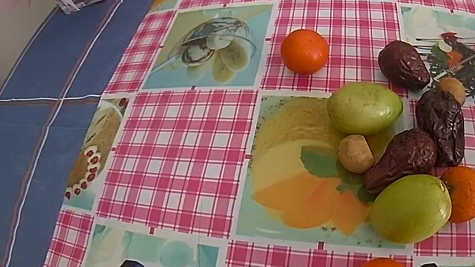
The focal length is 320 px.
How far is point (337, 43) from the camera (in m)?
0.26
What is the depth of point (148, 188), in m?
0.23
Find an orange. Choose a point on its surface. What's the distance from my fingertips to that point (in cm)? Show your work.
Where the fingertips would meet: pixel (276, 253), depth ≈ 13.1 cm
Orange: pixel (304, 51), depth ≈ 22.9 cm
Ahead = object depth − fingertip depth = 22.9 − 13.1 = 9.8 cm
Right of the fingertips ≈ 2.1 cm
Down from the fingertips ≈ -12.7 cm
Total distance = √(ahead² + right² + down²) = √(9.8² + 2.1² + (-12.7)²) = 16.2 cm
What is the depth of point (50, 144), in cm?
27.2
